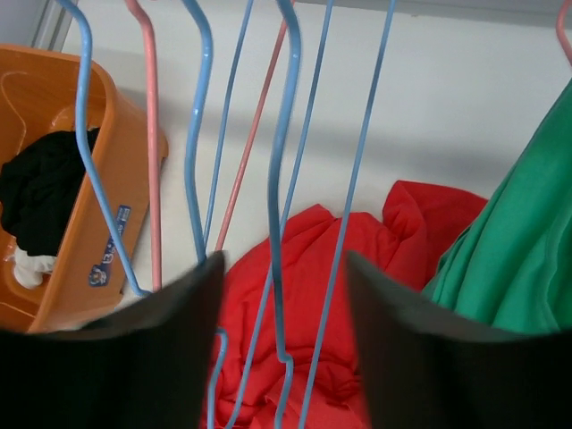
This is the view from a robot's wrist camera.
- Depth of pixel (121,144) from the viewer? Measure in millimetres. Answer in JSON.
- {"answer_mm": 452}
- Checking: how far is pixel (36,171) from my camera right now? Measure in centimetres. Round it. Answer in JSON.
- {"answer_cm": 48}
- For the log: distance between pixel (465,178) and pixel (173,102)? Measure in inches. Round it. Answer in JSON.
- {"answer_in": 19}
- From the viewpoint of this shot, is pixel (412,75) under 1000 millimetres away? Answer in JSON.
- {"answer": true}
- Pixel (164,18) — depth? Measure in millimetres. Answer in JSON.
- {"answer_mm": 631}
